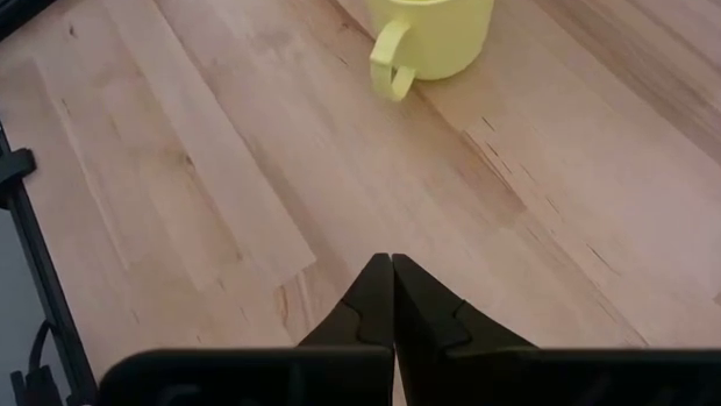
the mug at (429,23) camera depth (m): 0.226
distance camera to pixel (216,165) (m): 0.316
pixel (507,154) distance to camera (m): 0.272
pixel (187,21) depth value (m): 0.365
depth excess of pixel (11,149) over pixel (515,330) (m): 0.129
